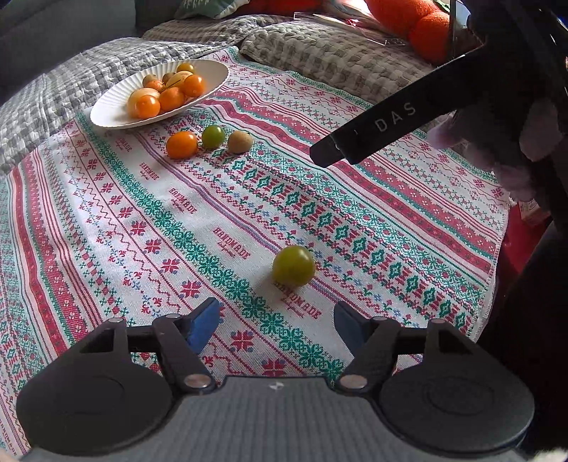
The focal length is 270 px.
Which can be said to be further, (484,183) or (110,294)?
(484,183)

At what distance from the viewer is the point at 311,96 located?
33.9cm

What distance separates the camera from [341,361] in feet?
0.517

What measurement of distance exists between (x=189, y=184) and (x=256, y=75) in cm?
27.5

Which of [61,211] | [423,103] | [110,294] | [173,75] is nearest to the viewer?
[423,103]

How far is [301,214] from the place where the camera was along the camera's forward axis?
0.225 m

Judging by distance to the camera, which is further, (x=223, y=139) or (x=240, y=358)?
(x=223, y=139)

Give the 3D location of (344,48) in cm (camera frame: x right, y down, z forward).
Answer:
(11.7, -33.4, 35.4)

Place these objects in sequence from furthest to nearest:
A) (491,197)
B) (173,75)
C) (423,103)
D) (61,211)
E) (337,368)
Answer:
(173,75) > (491,197) > (61,211) > (337,368) > (423,103)

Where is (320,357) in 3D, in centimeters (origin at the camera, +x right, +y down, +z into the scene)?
(2.9, 7.4, 15.9)

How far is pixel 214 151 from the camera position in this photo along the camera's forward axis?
271mm

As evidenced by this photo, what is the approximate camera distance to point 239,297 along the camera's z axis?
0.182 meters

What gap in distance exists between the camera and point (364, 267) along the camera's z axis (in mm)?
196

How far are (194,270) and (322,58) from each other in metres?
0.404

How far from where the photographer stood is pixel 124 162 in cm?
26.7

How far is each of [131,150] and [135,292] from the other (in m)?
0.187

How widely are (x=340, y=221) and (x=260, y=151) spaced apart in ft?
0.395

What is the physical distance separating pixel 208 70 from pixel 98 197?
25.5 cm

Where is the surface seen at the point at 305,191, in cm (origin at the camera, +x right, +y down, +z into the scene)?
(2.6, -4.6, 23.2)

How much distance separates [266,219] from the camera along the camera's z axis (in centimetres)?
22.2

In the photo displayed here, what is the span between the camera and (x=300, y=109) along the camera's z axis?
0.315 meters

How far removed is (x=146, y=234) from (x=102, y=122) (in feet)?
0.638

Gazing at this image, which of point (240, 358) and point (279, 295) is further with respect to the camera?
point (279, 295)
